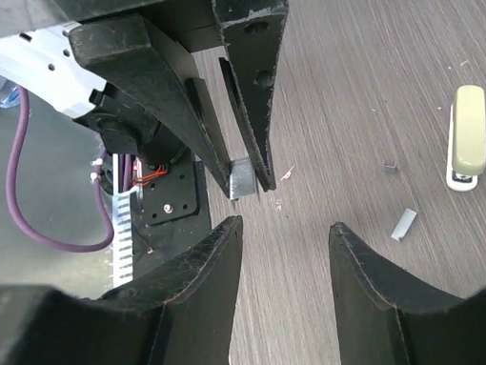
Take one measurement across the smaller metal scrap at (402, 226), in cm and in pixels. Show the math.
Real size ≈ 3.5 cm
Opposite edges: (395, 239), (412, 210)
Size in pixels = sqrt((412 - 395)^2 + (239 - 210)^2) = 34 px
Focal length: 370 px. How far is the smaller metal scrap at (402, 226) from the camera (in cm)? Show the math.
Depth = focal length * real size / size in pixels = 370 * 3.5 / 34 = 38.1 cm
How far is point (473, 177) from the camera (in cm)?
37.4
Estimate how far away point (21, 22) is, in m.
0.06
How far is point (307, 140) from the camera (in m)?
0.44
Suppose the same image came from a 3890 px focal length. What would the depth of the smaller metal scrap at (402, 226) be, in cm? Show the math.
Depth = focal length * real size / size in pixels = 3890 * 3.5 / 34 = 400.4 cm
